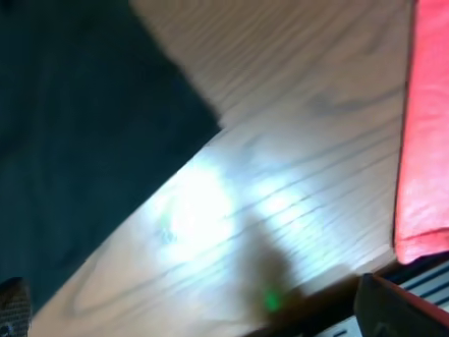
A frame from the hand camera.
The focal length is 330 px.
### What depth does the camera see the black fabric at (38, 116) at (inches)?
9.6

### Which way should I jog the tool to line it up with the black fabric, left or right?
left

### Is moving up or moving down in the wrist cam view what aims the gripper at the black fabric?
up

